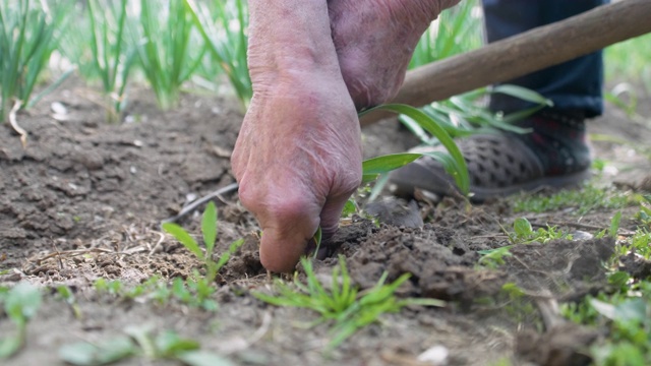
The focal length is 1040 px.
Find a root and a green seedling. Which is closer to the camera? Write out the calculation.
Root: pixel (16, 124), depth ≈ 123.0 cm
Green seedling: pixel (342, 299), depth ≈ 76.8 cm
Comparison: 76.8 < 123.0
Closer to the camera: green seedling
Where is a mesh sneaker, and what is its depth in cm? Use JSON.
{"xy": [510, 161], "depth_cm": 130.0}
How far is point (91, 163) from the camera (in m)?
1.223
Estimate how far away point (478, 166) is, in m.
1.275
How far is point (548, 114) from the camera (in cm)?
134.8
